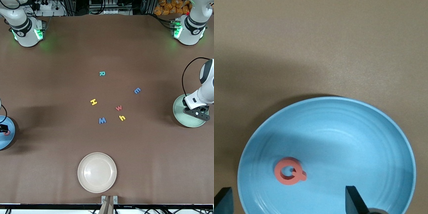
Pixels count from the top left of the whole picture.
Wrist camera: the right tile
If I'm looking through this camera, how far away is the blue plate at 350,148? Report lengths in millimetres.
approx. 224 mm

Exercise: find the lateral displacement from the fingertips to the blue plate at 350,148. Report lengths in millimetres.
68 mm right

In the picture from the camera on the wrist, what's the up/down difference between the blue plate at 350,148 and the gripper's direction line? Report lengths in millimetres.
18 mm up

